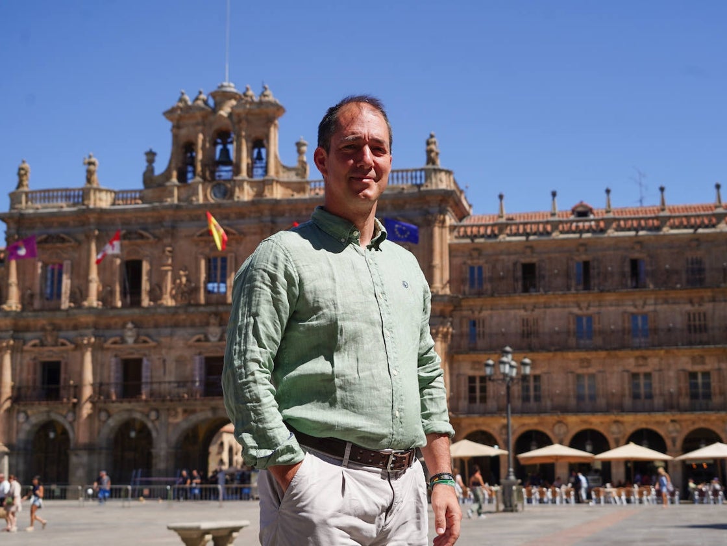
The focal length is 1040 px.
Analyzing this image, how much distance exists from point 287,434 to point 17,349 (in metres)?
48.9

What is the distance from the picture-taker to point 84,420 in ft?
155

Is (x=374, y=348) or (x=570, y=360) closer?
(x=374, y=348)

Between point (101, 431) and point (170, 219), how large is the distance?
10233mm

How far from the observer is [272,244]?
11.9 ft

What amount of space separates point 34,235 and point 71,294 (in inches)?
130

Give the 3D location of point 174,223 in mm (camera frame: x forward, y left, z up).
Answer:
(48857, 8851, 2331)

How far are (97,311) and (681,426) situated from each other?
26.8 meters

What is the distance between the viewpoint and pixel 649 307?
47.2 metres

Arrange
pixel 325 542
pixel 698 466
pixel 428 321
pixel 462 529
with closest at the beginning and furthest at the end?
pixel 325 542
pixel 428 321
pixel 462 529
pixel 698 466

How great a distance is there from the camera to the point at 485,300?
48.3 meters

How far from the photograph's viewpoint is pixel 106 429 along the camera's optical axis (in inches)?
1865

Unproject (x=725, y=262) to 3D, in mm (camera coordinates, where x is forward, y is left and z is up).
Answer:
(46919, -16357, 484)

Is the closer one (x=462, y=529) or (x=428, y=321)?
(x=428, y=321)

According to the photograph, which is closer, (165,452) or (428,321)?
(428,321)

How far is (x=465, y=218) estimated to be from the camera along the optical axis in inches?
2190

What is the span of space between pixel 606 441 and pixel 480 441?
18.8 feet

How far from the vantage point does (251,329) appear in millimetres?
3414

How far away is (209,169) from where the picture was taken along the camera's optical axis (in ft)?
163

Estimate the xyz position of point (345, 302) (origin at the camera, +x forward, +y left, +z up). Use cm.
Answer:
(362, 6, -10)

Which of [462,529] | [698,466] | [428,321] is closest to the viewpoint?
[428,321]

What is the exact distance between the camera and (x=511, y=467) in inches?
1194

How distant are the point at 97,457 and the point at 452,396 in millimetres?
16322
